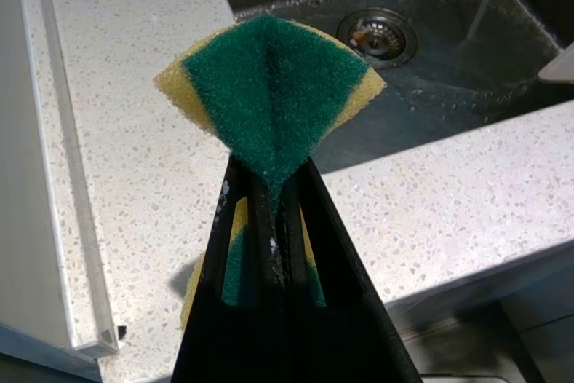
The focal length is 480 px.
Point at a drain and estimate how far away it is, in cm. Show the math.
Pixel: (377, 33)
Opposite edges: (352, 13), (409, 59)
Apparent span = sqrt((409 - 352)^2 + (59 - 13)^2) = 73 px
True span: about 11.4 cm
Distance from the camera = focal length * true span / apparent span = 480 * 11.4 / 73 = 75.0 cm
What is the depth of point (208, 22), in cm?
42.9
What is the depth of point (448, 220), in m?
0.337
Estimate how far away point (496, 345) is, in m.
1.024
